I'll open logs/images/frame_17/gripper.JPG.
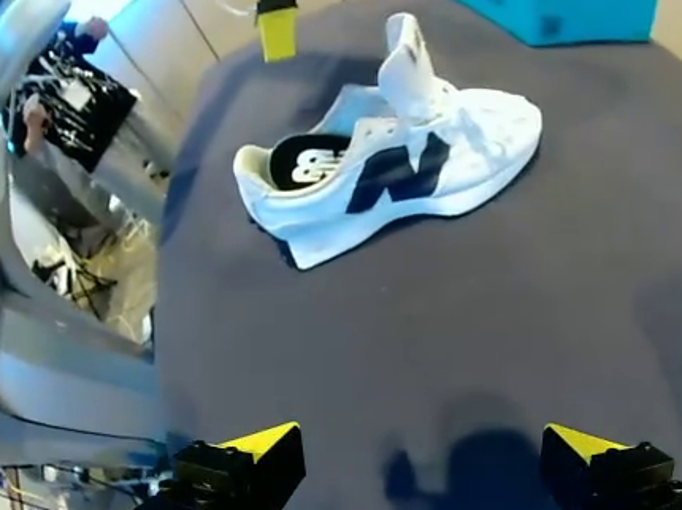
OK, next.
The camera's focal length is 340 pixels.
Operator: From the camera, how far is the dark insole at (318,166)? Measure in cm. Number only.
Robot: 28.9
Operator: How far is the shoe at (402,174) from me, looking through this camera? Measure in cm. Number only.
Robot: 26.4
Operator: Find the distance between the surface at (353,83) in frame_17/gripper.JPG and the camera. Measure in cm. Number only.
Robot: 47.2
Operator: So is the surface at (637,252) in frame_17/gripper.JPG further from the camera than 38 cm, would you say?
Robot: No
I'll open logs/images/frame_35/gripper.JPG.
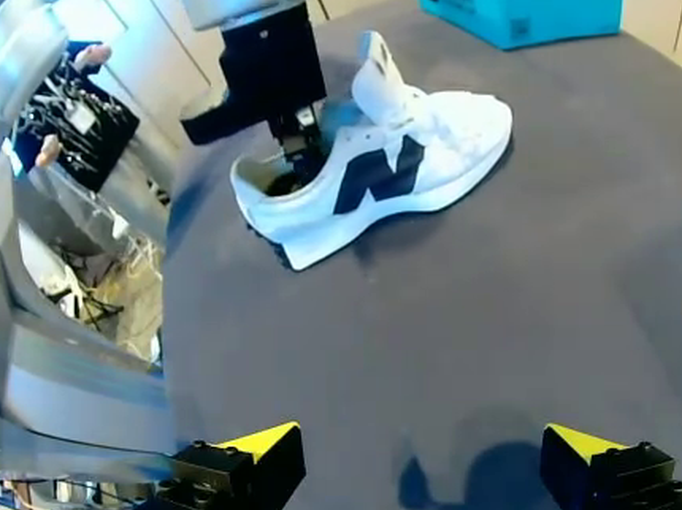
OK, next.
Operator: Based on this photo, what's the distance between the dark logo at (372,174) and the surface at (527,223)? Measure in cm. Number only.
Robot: 15.1
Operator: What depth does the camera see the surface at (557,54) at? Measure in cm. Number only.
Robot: 39.7
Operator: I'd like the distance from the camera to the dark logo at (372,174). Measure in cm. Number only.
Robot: 29.3
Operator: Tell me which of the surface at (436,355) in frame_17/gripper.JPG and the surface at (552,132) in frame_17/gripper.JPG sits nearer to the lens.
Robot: surface at (436,355) in frame_17/gripper.JPG
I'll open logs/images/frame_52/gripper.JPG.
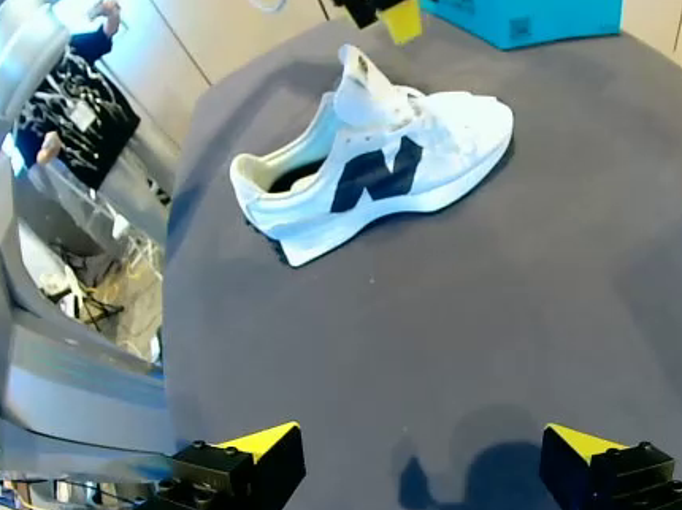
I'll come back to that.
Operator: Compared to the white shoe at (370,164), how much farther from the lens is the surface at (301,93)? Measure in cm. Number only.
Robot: 29.6
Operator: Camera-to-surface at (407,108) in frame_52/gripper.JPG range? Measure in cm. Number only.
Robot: 27.1
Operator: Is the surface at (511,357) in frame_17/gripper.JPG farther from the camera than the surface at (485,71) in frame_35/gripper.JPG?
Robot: No
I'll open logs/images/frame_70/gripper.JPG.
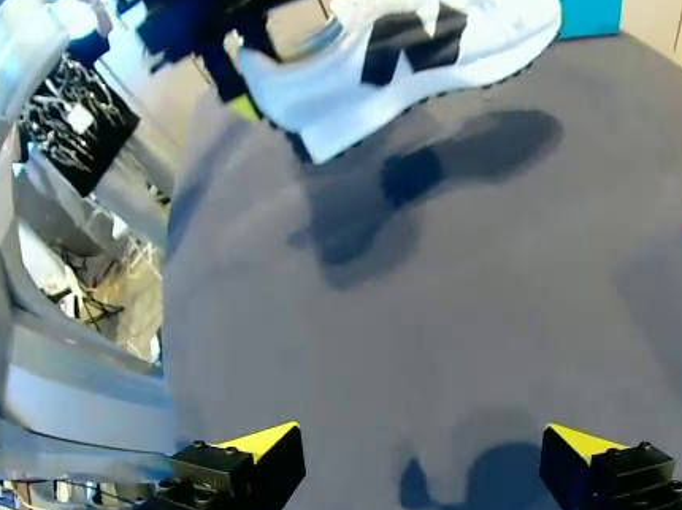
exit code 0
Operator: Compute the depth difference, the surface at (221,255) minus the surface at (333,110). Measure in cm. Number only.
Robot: 18.4
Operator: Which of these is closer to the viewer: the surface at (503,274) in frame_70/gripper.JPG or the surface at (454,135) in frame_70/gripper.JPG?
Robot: surface at (503,274) in frame_70/gripper.JPG
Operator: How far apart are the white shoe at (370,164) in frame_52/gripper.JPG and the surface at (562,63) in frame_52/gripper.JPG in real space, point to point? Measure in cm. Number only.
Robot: 39.3
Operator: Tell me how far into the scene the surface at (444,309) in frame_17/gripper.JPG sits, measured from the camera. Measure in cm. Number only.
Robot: 26.0
